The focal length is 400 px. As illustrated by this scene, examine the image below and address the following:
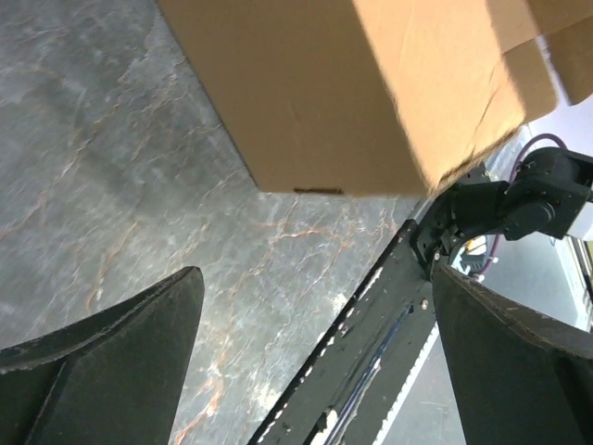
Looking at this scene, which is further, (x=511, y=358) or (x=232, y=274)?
(x=232, y=274)

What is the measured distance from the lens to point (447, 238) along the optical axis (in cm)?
45.9

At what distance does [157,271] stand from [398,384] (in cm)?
27.6

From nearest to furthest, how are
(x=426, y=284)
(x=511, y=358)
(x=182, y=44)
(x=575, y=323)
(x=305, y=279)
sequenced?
(x=511, y=358) → (x=182, y=44) → (x=305, y=279) → (x=426, y=284) → (x=575, y=323)

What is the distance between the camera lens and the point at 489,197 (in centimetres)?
43.1

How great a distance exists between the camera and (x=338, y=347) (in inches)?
14.03

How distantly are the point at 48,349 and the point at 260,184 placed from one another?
240 mm

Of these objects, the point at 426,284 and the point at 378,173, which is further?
the point at 426,284

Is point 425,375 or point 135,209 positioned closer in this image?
point 135,209

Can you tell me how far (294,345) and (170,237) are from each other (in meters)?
0.134

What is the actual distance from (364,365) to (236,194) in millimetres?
205

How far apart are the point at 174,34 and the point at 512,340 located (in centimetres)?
27.6

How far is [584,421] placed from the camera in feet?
0.200

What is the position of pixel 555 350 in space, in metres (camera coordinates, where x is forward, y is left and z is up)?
(0.070, -0.047, -0.024)

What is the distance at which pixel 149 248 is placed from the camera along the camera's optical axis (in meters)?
0.259

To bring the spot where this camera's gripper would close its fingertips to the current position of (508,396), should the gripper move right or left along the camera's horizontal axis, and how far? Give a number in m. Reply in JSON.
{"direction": "right", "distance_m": 0.040}

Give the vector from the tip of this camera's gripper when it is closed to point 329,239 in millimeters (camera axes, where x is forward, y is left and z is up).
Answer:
(208, -22, 4)

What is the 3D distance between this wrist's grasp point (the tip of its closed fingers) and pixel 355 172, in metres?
0.103

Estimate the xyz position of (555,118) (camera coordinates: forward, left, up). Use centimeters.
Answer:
(64.4, -43.6, 17.6)

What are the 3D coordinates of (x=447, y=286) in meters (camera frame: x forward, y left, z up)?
(0.127, -0.049, -0.021)

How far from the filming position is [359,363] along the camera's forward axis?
37.1cm

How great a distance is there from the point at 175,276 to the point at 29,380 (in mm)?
70

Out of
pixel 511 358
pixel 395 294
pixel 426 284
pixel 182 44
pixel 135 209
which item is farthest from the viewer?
pixel 426 284

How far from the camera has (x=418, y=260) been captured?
0.439 m

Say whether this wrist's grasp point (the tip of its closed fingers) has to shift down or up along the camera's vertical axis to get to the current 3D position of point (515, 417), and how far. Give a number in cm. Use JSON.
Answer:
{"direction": "down", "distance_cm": 2.3}

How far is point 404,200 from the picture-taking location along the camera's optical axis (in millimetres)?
433

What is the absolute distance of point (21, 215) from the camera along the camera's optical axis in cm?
21.8
